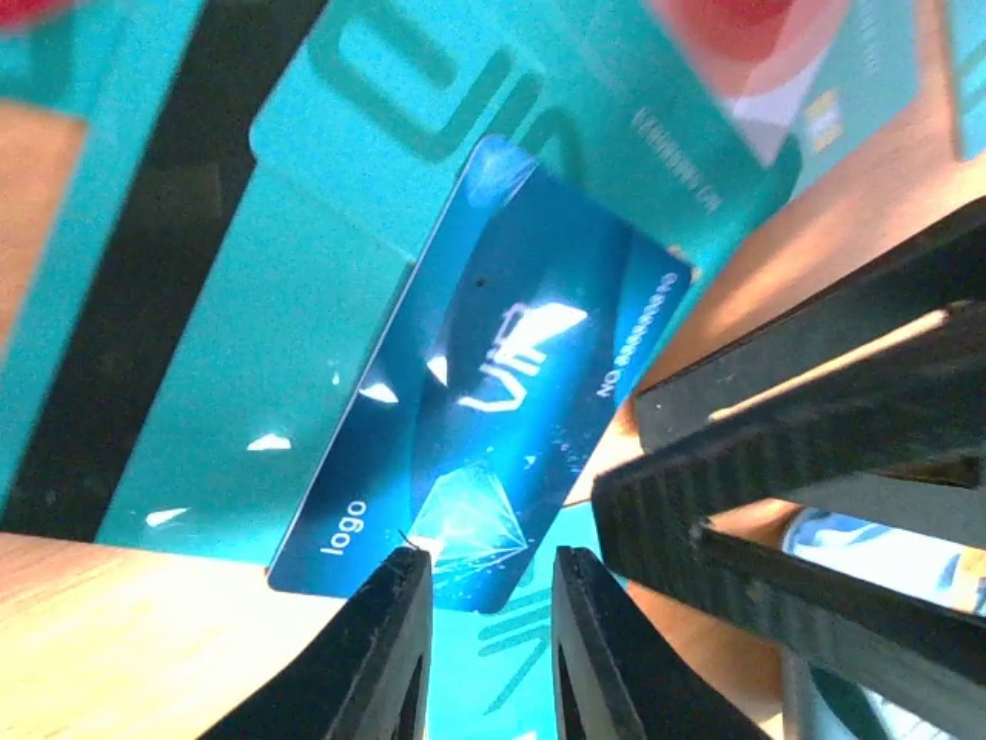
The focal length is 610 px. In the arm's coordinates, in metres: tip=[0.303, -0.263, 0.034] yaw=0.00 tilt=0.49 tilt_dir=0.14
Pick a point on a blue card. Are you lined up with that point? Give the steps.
Blue card: at (535, 309)
Spot straight below the gripper: (440, 507)
Gap right in the picture ≈ 0.018 m
Gap up in the picture ≈ 0.037 m
Picture right, in the arm's axes = (cos(yaw), sin(yaw)) = (cos(0.00), sin(0.00)) = (1.000, 0.000)
Picture up, in the arm's axes = (-sin(yaw), cos(yaw)) = (0.000, 1.000)
Move = gap right × picture right + gap up × picture up = 0.018 × (1.000, 0.000) + 0.037 × (0.000, 1.000) = (0.018, 0.037) m
Target = tip + move = (0.303, -0.263) + (0.018, 0.037) = (0.321, -0.226) m
Length of the move = √(0.018² + 0.037²) = 0.041 m
Lined up (within 0.02 m)? 0.041 ≥ 0.02, so no
